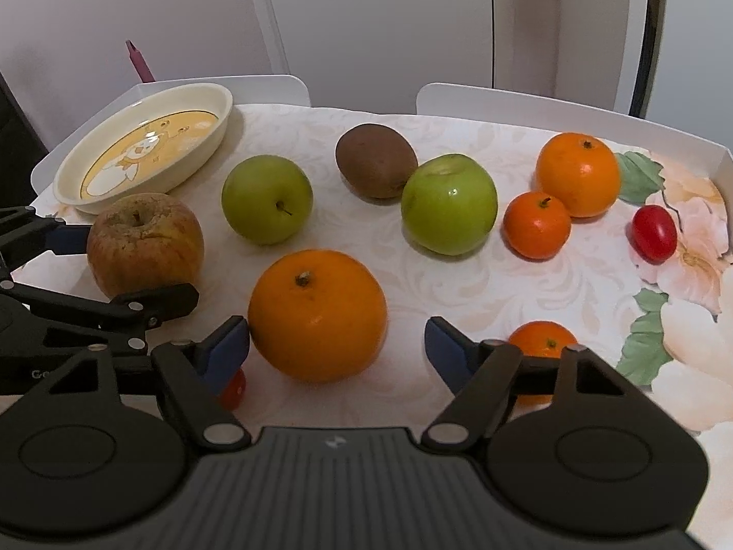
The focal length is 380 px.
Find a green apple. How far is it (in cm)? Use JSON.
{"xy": [450, 196], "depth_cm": 18.1}
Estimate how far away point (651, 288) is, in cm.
16.0
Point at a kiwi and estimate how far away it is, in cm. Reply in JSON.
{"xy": [376, 159], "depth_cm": 23.4}
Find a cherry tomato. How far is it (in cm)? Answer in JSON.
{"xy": [652, 226], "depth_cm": 16.7}
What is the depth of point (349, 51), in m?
1.22
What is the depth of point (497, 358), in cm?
8.4
